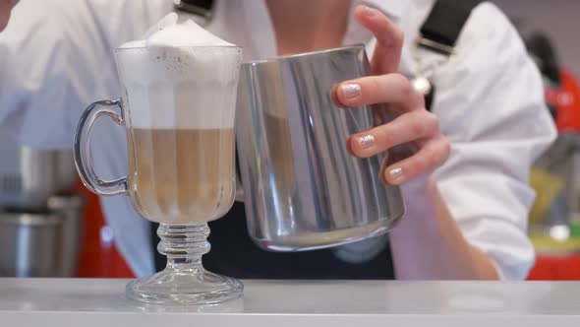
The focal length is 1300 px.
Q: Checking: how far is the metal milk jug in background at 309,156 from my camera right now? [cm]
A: 81.9cm
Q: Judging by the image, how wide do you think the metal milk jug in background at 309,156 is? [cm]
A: 8.7cm
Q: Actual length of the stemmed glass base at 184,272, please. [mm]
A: 63mm
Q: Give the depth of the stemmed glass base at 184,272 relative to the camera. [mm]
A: 731mm
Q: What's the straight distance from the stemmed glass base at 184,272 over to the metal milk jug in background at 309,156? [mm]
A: 130mm
